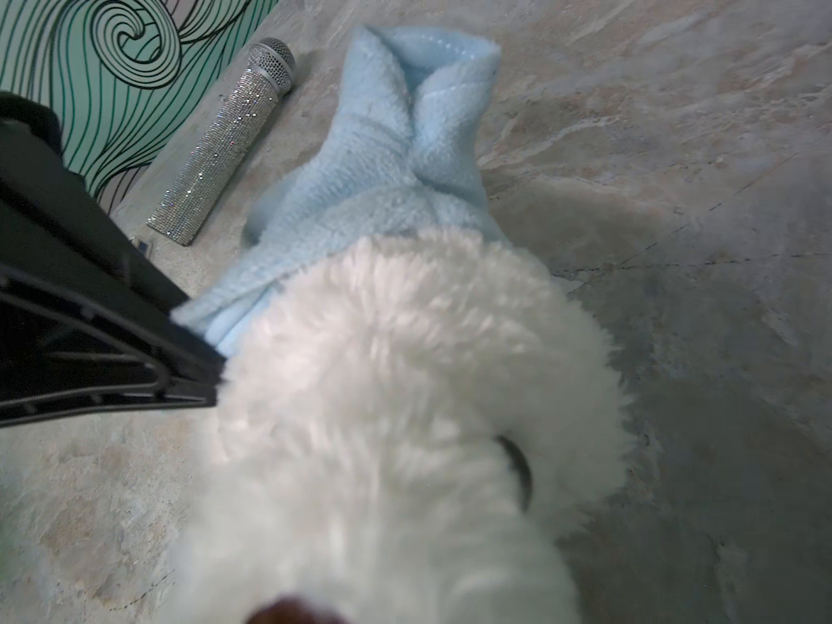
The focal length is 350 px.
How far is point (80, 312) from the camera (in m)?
0.078
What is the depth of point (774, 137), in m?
0.172
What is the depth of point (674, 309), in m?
0.161
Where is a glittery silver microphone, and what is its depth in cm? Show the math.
Location: (263, 85)
Edge pixels: (169, 237), (284, 44)
Span in pixels = sqrt((284 - 169)^2 + (237 - 44)^2) = 225 px
Actual span ≈ 22.3 cm
Distance from the camera = focal length * actual span / span in pixels = 350 * 22.3 / 225 = 34.7 cm
